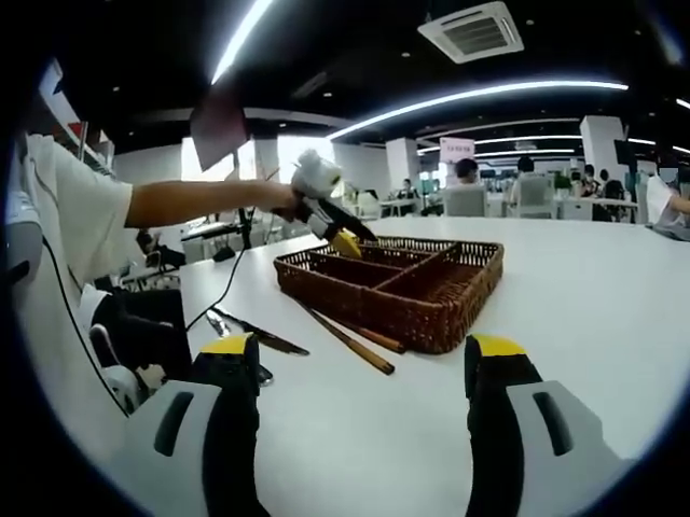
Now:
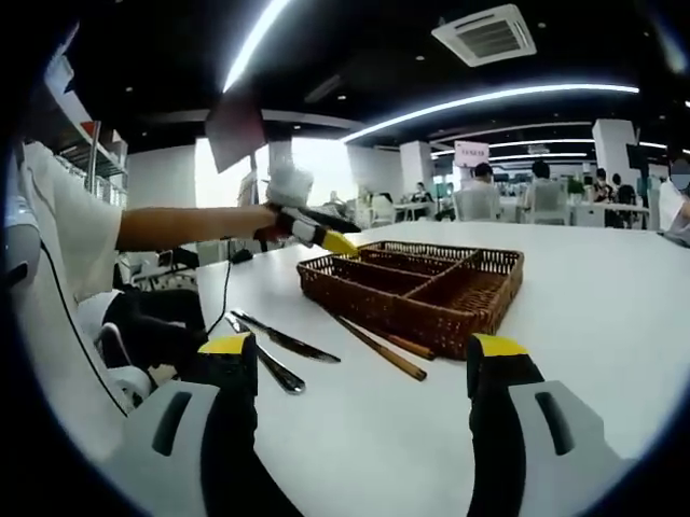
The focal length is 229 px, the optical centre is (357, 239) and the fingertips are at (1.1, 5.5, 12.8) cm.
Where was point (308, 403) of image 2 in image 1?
[276, 395]
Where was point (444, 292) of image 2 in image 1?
[417, 284]
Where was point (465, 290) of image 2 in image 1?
[441, 282]
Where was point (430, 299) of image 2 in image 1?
[402, 292]
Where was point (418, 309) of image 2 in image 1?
[386, 301]
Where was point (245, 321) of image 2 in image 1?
[224, 317]
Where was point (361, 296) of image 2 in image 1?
[334, 289]
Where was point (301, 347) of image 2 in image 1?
[272, 340]
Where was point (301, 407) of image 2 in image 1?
[270, 400]
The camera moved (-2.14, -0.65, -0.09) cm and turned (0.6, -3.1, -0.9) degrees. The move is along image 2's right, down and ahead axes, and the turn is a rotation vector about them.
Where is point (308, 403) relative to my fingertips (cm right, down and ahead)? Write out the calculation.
Match in image 1: (276, 395)
Lens distortion: too large to triangulate
Depth by eye ≈ 15.1 cm
Right of the camera ≈ -4.1 cm
Down from the camera ≈ 13.8 cm
From the fingertips = (right, down, depth) - fingertips = (-4.1, 13.8, 15.1) - (1.1, 5.5, 12.8) = (-5.2, 8.3, 2.3) cm
Would closing now pinch that exact spot? no
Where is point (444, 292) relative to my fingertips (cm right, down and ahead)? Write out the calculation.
Match in image 1: (417, 284)
Lens distortion: too large to triangulate
Depth by eye ≈ 29.9 cm
Right of the camera ≈ 12.3 cm
Down from the camera ≈ 7.5 cm
From the fingertips = (right, down, depth) - fingertips = (12.3, 7.5, 29.9) - (1.1, 5.5, 12.8) = (11.2, 2.0, 17.1) cm
Would closing now pinch that exact spot? no
